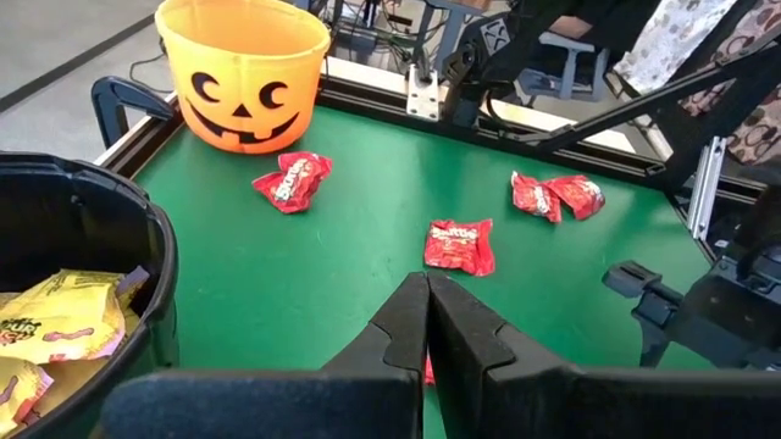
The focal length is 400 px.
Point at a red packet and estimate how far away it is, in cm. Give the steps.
Location: (457, 242)
Edges: (425, 248), (489, 248)
Span in pixels = 489 - 425 = 64 px
True span ≈ 7.2 cm
Depth = focal length * true span / span in pixels = 400 * 7.2 / 64 = 45.0 cm
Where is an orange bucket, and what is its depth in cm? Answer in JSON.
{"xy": [245, 44], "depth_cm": 50.3}
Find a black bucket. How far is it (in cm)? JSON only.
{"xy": [82, 223], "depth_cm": 25.1}
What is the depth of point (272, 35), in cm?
50.1
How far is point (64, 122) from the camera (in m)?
1.720
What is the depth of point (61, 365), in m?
0.209
